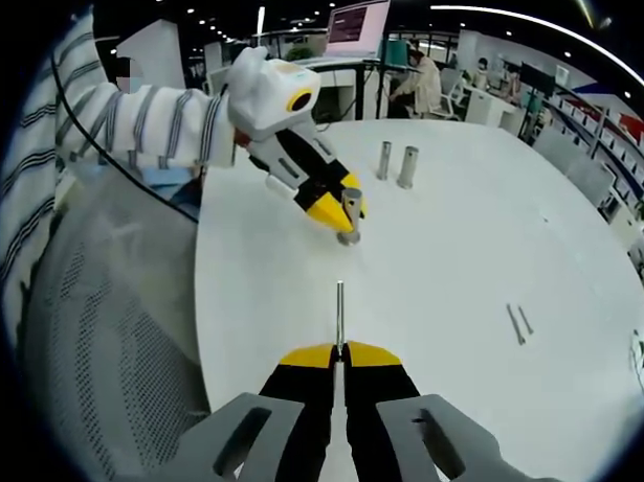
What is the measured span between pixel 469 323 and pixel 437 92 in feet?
7.832

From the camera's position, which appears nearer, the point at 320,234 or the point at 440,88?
the point at 320,234

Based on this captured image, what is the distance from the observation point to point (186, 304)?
21.0 cm

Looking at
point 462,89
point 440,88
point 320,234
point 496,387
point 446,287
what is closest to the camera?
point 496,387

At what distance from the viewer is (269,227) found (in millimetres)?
273

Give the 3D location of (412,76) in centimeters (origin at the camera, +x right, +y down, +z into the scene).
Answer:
(86.0, -164.4, 161.3)

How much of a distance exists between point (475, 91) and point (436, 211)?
3.484 metres

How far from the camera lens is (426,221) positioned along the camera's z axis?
27.1 cm

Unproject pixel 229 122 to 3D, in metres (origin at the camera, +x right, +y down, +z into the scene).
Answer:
(-0.096, -0.121, 0.190)

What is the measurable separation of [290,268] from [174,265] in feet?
0.481

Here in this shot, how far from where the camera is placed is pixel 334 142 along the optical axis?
43.8cm

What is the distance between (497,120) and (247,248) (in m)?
3.816

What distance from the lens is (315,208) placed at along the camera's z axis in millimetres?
205

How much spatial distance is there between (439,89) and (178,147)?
95.71 inches

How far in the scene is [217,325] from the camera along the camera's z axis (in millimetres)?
189

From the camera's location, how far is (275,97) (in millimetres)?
147

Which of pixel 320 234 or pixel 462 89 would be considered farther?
pixel 462 89

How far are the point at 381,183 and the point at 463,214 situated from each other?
0.136m

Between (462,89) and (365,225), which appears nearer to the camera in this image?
(365,225)

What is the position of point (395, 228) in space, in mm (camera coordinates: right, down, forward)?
(91, -16, 264)

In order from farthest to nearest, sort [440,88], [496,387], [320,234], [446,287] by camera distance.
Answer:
[440,88] > [320,234] > [446,287] > [496,387]

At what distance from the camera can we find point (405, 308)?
7.61 inches

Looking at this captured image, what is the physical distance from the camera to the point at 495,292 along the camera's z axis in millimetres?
192
